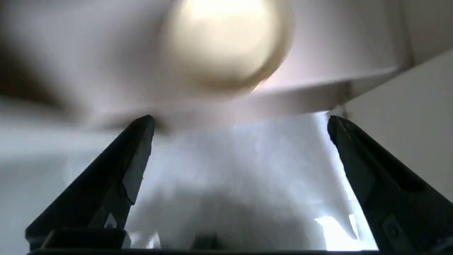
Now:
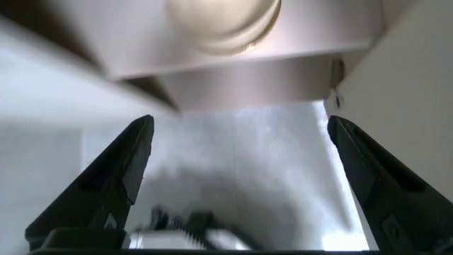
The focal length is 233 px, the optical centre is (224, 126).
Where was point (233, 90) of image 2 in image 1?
[229, 107]
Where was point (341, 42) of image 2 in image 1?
[356, 72]
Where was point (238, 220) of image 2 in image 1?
[243, 239]
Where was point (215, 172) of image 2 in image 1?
[215, 191]
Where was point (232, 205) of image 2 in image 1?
[236, 224]
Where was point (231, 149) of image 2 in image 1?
[230, 165]
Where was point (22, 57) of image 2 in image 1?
out of view
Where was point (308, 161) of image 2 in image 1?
[311, 171]
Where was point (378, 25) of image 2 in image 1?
[403, 57]
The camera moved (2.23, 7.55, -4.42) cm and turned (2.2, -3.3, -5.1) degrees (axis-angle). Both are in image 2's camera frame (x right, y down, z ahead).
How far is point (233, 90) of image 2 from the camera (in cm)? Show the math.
In image 1: (229, 107)
Lens distortion: small
With the camera's turn undone = (229, 107) rotated by (-2.2, 3.3, 5.1) degrees = (244, 117)
Parallax in y = 117 - 90 = 27 px
Pixels from centre = 117 - 126 = -9 px
Depth = (focal length × move down - pixels from centre × move ahead) / parallax = (233 × 7.55 - (-9) × (-4.42)) / 27 = (1759.15 - 39.78) / 27 = 1719.37 / 27 = 63.7 cm
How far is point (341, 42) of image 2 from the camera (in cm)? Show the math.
In image 1: (356, 72)
Lens distortion: small
With the camera's turn undone = (356, 72) rotated by (-2.2, 3.3, 5.1) degrees = (377, 92)
Parallax in y = 92 - 42 = 50 px
Pixels from centre = 92 - 126 = -34 px
Depth = (focal length × move down - pixels from centre × move ahead) / parallax = (233 × 7.55 - (-34) × (-4.42)) / 50 = (1759.15 - 150.28) / 50 = 1608.87 / 50 = 32.2 cm
